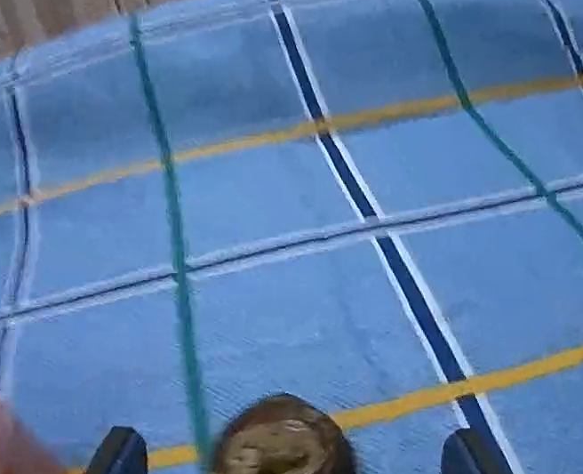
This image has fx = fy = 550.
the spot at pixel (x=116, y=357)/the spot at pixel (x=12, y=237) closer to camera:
the spot at pixel (x=116, y=357)
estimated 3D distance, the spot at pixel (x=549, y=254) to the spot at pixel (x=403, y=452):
9.7 centimetres
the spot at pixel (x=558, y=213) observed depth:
20.4 centimetres
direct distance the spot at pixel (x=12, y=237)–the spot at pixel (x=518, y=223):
23.0 centimetres
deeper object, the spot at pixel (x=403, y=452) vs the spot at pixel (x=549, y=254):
the spot at pixel (x=549, y=254)
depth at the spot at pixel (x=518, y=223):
20.3 centimetres
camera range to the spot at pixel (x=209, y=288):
20.0 centimetres
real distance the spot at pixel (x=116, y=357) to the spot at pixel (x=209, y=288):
4.3 centimetres
